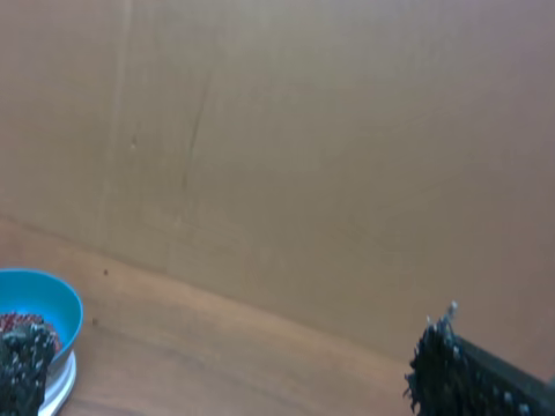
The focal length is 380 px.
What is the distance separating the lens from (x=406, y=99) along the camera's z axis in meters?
0.52

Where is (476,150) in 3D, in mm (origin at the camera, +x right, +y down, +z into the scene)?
(269, -78, 539)

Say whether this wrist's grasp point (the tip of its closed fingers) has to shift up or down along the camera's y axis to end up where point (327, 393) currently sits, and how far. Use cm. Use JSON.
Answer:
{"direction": "down", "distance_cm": 23.8}

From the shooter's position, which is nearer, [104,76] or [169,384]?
[169,384]

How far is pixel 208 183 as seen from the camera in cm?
60.3

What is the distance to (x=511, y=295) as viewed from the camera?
616 millimetres

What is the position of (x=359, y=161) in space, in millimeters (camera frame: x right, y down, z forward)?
(117, -68, 562)

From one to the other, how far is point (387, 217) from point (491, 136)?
17.3 cm

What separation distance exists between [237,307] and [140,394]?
0.777ft

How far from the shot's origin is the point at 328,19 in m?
0.49

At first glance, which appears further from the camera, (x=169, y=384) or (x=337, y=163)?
(x=337, y=163)

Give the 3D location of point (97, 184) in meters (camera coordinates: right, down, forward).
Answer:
(-0.315, -0.042, 0.628)

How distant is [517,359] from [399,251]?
278 mm

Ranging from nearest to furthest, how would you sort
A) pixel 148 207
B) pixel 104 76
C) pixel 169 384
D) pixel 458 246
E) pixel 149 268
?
pixel 169 384
pixel 104 76
pixel 458 246
pixel 148 207
pixel 149 268

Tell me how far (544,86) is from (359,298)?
1.286 ft

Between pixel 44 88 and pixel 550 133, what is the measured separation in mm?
741

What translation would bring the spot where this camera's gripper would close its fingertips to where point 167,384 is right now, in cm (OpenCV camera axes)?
(-13.7, 20.1, 39.2)

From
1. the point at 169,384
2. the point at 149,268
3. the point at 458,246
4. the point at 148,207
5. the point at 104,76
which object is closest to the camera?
the point at 169,384

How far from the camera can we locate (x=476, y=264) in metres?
0.60

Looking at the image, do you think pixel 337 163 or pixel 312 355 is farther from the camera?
pixel 312 355

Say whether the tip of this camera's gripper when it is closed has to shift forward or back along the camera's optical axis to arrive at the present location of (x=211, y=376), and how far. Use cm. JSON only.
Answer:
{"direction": "forward", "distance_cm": 42.6}

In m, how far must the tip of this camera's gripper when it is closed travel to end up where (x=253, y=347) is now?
0.53

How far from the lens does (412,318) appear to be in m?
0.65

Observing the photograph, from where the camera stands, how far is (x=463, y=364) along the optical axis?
0.269 ft

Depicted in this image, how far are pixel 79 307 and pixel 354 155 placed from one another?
16.51 inches

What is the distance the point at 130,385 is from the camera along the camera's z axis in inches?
18.38

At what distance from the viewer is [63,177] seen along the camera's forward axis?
63.1 centimetres
